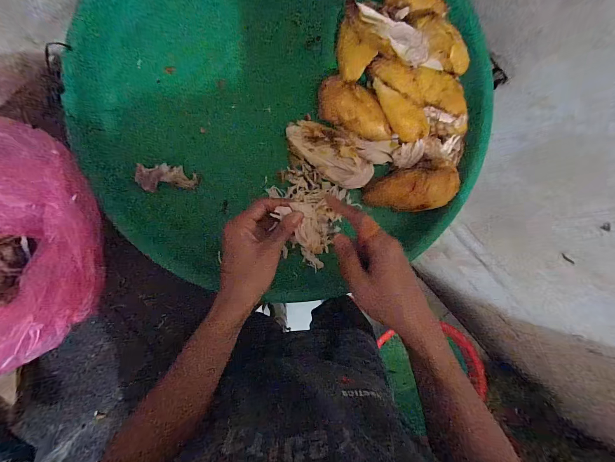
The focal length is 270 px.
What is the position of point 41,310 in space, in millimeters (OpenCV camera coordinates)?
(-274, 82, 281)

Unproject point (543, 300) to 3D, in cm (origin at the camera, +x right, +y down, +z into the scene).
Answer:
(66.3, 19.4, 76.7)

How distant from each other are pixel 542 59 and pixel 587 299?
597mm

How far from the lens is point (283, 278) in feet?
1.318

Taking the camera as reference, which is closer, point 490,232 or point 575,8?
point 575,8

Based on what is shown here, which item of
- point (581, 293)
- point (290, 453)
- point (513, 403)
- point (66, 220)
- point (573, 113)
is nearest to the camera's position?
point (290, 453)

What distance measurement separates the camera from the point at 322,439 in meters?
0.264

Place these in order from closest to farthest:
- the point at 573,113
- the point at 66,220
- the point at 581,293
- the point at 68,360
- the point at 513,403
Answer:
the point at 66,220 < the point at 68,360 < the point at 573,113 < the point at 581,293 < the point at 513,403

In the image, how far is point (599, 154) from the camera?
422 millimetres

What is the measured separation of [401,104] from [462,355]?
1134mm

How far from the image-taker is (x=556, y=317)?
2.544 feet

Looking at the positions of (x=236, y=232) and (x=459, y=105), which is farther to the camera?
(x=459, y=105)

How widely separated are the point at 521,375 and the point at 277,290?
1392 millimetres

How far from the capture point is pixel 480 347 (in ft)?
4.246

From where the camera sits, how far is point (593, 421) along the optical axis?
95.9cm

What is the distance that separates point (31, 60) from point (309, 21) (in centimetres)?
42.7

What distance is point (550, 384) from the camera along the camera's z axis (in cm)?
103.5

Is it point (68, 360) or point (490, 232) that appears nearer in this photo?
point (68, 360)

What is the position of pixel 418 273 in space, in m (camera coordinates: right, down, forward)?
(0.551, 0.210, 1.355)

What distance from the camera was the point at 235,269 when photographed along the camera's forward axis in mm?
293

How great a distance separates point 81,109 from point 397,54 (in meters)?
0.425

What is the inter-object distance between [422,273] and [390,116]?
1.106 meters

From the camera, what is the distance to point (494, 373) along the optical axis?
1308 millimetres
